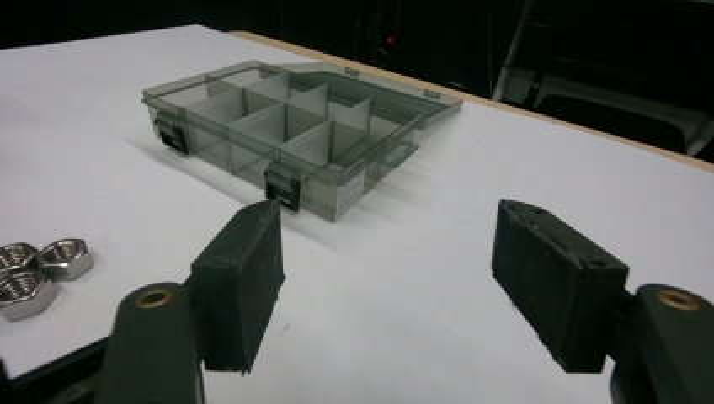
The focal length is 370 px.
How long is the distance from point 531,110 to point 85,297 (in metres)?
1.19

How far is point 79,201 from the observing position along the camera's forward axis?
0.25 metres

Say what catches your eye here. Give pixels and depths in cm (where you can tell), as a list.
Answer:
- nuts [54,270]: 18.7 cm
- box [288,138]

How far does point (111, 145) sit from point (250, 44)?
0.34 meters

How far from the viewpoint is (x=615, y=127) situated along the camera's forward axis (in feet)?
3.39

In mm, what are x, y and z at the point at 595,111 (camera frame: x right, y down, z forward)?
(740, -280, 1119)

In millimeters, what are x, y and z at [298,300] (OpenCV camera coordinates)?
(-31, 54, 200)

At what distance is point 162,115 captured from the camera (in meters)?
0.28

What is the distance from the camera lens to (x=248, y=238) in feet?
0.26

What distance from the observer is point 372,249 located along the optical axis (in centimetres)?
23.7

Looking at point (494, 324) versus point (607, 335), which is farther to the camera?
point (494, 324)

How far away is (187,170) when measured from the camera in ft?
0.94

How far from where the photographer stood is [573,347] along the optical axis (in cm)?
7.2

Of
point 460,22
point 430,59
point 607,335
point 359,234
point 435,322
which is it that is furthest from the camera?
point 430,59

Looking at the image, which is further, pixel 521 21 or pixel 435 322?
pixel 521 21

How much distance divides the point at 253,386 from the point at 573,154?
0.37m

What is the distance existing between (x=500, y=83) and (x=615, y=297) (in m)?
1.73

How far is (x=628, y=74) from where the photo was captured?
133.2 cm
